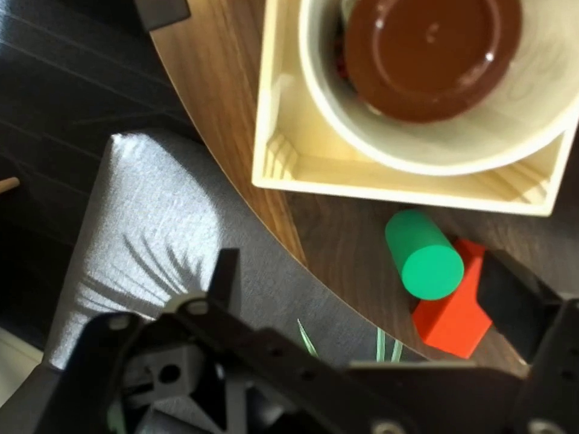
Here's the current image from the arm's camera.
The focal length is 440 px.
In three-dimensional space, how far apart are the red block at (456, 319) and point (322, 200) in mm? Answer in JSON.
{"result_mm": 100}
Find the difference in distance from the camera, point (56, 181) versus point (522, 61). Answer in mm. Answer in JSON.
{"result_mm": 1230}
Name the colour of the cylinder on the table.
Green
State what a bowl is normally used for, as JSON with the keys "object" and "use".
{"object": "bowl", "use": "holding food or liquids"}
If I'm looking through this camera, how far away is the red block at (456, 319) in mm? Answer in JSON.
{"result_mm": 246}
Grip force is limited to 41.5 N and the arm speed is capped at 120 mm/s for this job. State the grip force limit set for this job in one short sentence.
The grip force limit is 41.5 N.
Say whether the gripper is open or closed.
Open
